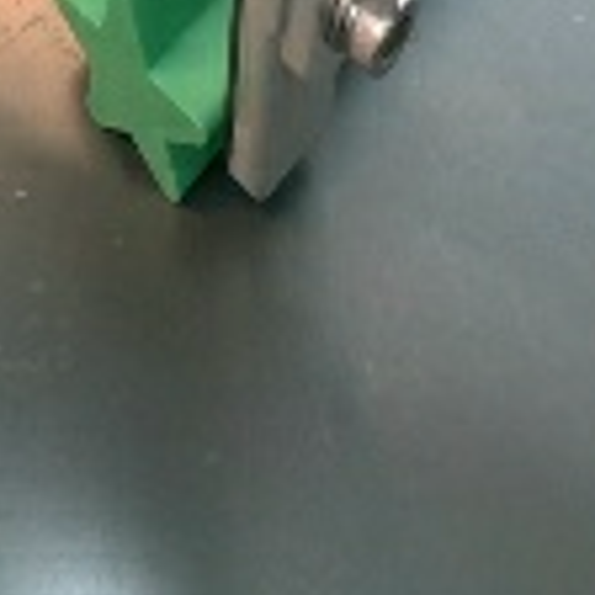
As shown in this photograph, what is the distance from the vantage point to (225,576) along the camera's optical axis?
4.88 inches

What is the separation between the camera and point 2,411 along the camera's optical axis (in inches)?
5.06

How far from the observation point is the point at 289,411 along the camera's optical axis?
13.5 centimetres

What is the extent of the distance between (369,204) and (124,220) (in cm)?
4.3

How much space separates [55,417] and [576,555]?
0.079 metres

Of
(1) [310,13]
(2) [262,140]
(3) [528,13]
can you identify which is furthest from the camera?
(3) [528,13]

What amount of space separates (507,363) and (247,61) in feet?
0.190

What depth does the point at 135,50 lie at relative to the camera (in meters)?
0.125

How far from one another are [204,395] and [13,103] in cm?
5.8

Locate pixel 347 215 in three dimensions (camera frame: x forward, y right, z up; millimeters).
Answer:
(149, 8, 11)

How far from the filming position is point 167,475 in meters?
0.128

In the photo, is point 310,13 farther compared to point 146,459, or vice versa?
point 146,459

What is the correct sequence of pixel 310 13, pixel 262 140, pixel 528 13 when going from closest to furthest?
pixel 310 13, pixel 262 140, pixel 528 13

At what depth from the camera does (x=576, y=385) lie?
5.59 inches

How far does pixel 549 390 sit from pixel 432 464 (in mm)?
22

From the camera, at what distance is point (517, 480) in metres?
0.135

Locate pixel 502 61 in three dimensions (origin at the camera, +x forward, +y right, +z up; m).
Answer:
(0.166, 0.038, 0.034)

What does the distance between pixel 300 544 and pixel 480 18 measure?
8.8cm

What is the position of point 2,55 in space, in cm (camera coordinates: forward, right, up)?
(15.4, -5.7, 3.5)

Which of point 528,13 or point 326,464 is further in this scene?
point 528,13

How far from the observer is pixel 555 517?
0.134 meters

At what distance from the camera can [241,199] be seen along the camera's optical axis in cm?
14.8
